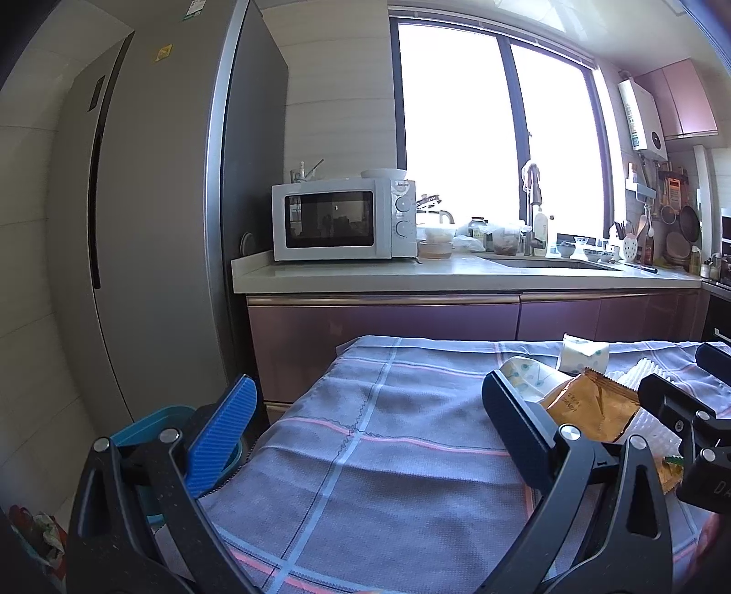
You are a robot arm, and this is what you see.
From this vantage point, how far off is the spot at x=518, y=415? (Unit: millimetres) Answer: 78 mm
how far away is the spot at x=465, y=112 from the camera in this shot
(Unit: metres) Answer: 1.179 m
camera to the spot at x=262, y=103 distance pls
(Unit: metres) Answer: 0.783 m
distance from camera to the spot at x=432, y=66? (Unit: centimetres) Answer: 111.3 cm
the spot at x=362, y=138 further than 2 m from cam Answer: no
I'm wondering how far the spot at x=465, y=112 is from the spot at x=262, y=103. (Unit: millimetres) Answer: 1008 mm
